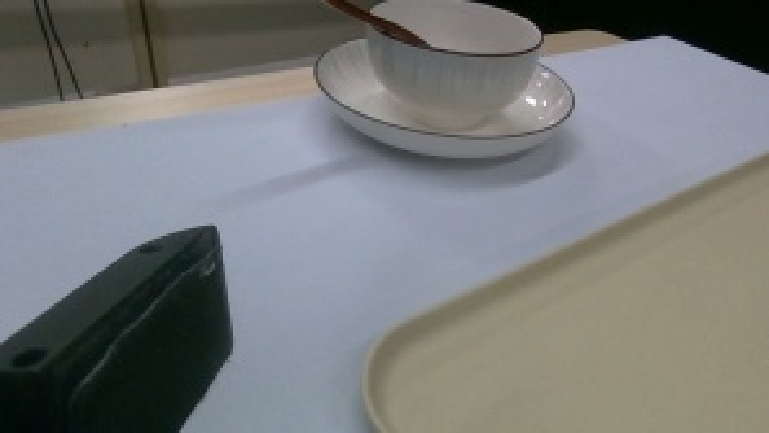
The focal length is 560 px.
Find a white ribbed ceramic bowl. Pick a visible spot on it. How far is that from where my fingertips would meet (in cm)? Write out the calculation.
Where the fingertips would meet: at (493, 245), depth ~ 11.4 cm
White ribbed ceramic bowl: at (459, 81), depth ~ 32.9 cm
Forward = object depth - fingertip depth = 32.9 - 11.4 = 21.5 cm
Right of the fingertips ~ -0.2 cm
Down from the fingertips ~ -8.1 cm
Straight-line distance = sqrt(forward**2 + right**2 + down**2) = sqrt(21.5**2 + (-0.2)**2 + (-8.1)**2) = 23.0 cm
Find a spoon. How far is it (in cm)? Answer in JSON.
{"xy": [389, 29], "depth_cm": 32.7}
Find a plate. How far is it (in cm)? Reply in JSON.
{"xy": [539, 112], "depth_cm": 40.7}
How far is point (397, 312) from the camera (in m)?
0.247
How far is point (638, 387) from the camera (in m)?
0.222
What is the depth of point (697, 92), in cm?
53.3
